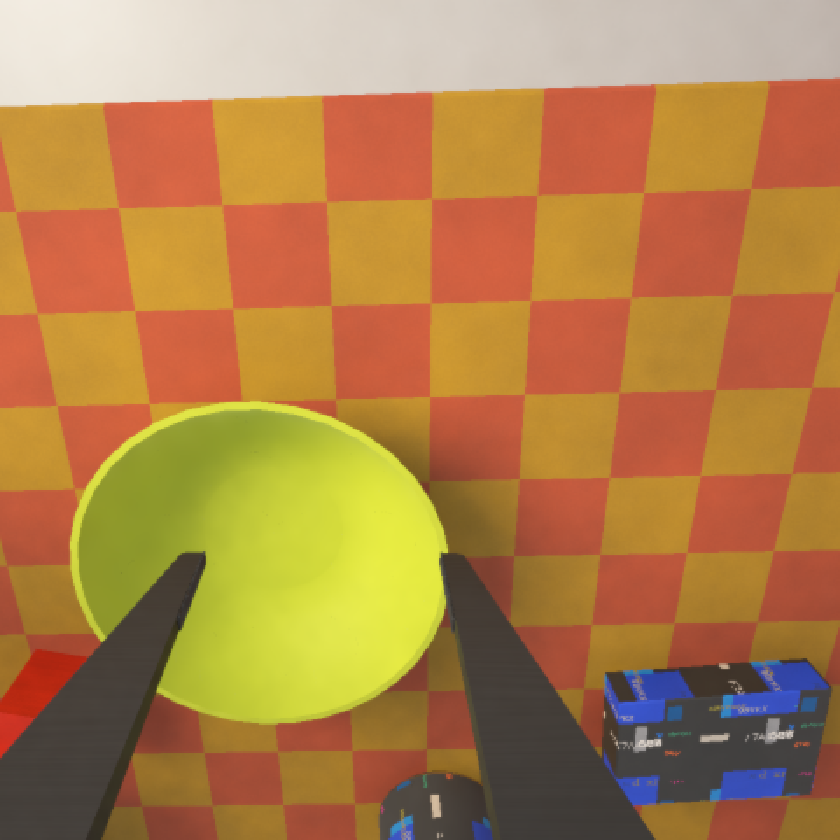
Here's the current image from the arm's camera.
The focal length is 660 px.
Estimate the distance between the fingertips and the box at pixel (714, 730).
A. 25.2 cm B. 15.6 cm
A. 25.2 cm
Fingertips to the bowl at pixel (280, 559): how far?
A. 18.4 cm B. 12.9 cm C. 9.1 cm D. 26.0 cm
B. 12.9 cm
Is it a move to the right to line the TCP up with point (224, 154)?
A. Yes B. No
B. No
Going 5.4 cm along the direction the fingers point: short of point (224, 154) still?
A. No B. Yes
B. Yes
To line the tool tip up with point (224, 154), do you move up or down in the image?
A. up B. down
A. up
